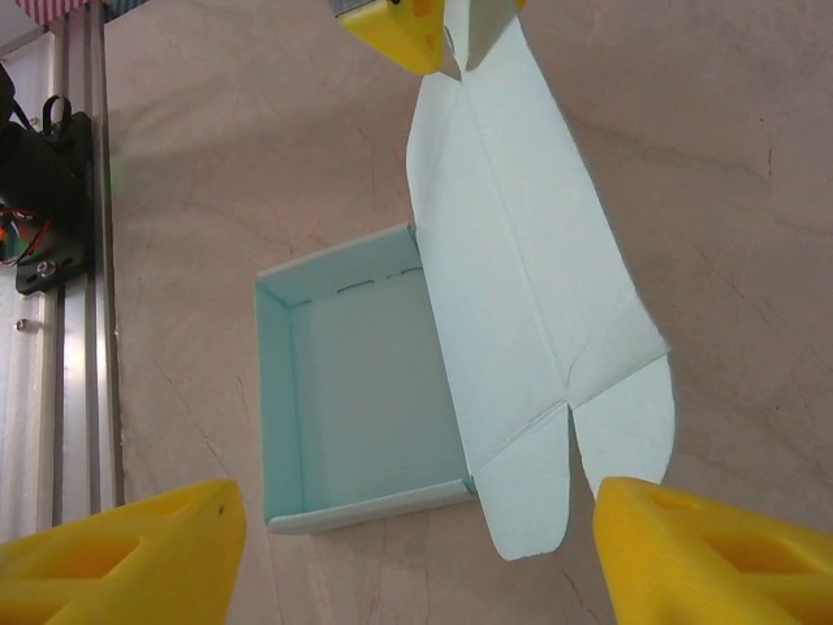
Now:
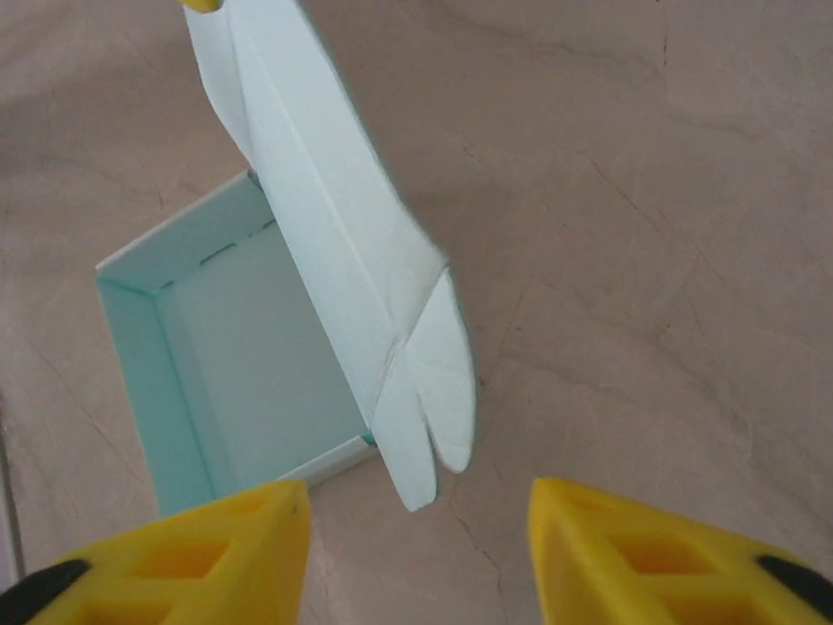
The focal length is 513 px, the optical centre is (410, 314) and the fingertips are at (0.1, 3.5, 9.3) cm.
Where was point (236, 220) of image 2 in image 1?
[381, 262]
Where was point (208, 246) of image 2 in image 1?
[349, 279]
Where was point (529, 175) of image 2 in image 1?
[640, 258]
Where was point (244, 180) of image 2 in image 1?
[402, 230]
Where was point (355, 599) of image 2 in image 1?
out of view
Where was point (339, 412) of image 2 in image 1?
[441, 455]
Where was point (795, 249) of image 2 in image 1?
out of view
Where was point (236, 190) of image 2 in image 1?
[391, 237]
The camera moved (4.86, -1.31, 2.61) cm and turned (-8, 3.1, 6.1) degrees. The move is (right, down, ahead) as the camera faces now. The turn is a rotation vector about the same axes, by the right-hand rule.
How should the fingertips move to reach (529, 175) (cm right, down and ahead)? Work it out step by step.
Match in image 1: (640, 258)
Lens distortion: small
Without the rotation = (640, 258) rotated by (8, -3.1, -6.1) degrees = (602, 163)
Parallax in x = 602 - 529 = 73 px
Pixels from centre = 602 - 410 = 192 px
Depth = (focal length * move right - pixels from centre * move ahead) / parallax = (513 * 4.86 - 192 * 2.61) / 73 = (2493.18 - 501.12) / 73 = 1992.06 / 73 = 27.3 cm
Right of the camera = (x - centre x) * depth / focal length = (529 - 410) * 27.3 / 513 = 6.3 cm
Down from the camera = (y - centre y) * depth / focal length = (175 - 314) * 27.3 / 513 = -7.4 cm
From the fingertips = (right, down, depth) - fingertips = (6.3, -7.4, 27.3) - (0.1, 3.5, 9.3) = (6.2, -10.9, 18.0) cm
Between the fingers? no
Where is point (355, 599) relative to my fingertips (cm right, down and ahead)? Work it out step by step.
Match in image 1: out of view, so can't triangulate
Estimated depth: about 23.8 cm
Right of the camera: about -2.6 cm
Down from the camera: about 13.4 cm
From the fingertips = (right, down, depth) - fingertips = (-2.6, 13.4, 23.8) - (0.1, 3.5, 9.3) = (-2.7, 9.9, 14.5) cm
Between the fingers? no
